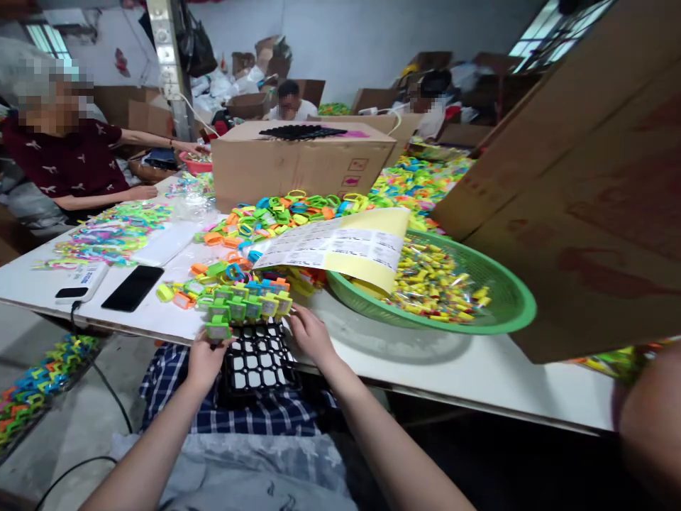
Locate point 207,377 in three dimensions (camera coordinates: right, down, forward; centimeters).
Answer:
(-19.2, 25.6, 29.8)

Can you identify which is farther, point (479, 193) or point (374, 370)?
point (479, 193)

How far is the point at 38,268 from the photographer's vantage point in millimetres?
312

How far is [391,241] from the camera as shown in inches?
22.78

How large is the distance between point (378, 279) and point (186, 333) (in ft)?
1.334

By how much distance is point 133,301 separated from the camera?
0.359 metres

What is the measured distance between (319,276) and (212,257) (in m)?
0.293

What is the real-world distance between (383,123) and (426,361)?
1.395m

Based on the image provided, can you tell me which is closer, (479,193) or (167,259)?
(167,259)

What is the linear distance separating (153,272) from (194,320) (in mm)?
212

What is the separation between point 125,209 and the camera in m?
0.540

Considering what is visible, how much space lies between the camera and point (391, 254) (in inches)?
22.03

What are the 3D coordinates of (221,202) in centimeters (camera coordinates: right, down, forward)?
(-40.1, -25.8, 71.3)

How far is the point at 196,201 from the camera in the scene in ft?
2.105

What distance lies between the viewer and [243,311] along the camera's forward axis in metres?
0.346

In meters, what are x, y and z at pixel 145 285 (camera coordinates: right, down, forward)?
(-0.438, 0.097, 0.398)

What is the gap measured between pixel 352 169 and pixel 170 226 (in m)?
0.628

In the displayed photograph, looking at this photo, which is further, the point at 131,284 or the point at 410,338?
the point at 410,338

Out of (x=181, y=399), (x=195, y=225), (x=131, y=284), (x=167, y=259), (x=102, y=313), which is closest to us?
(x=181, y=399)

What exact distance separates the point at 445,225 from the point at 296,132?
2.072ft

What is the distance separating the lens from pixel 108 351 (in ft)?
2.067

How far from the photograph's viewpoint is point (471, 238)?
84.7cm

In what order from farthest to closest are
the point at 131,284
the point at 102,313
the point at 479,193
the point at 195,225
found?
the point at 479,193
the point at 195,225
the point at 131,284
the point at 102,313
